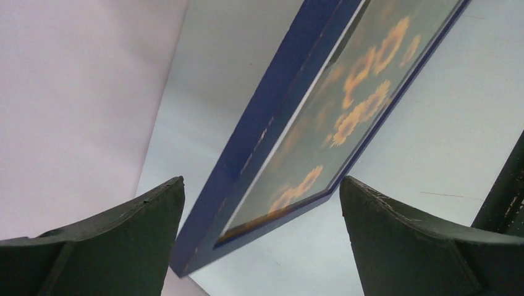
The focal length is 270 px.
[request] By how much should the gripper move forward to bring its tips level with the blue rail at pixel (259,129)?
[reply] Still 2.5cm.
